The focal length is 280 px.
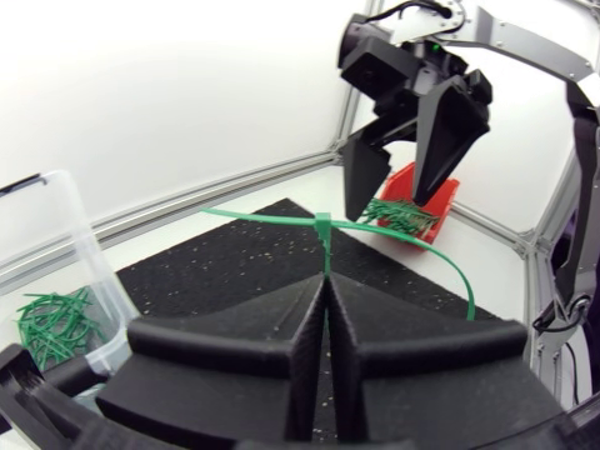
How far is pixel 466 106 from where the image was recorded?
154 mm

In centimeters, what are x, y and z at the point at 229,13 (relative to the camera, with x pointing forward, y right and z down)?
(41.8, -14.6, -39.7)

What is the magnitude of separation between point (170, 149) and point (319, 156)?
48.7 centimetres

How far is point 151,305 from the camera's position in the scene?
1.134 feet

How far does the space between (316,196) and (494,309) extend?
19.37 inches

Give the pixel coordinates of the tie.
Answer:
[325,226]

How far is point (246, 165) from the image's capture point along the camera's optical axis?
26.97 inches

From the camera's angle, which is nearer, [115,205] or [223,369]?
[223,369]

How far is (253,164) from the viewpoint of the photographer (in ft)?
2.300

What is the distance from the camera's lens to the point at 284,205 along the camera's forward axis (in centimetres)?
62.5

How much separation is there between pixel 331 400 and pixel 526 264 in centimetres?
64.0

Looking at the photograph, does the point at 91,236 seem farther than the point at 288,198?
No

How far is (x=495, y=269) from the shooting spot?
555 mm

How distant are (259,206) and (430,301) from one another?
407 mm

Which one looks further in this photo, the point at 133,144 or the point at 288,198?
the point at 288,198

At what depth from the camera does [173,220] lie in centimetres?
52.9

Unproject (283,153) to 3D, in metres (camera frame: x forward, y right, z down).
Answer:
(0.769, -0.049, -0.199)

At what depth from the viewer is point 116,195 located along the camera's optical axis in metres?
0.448
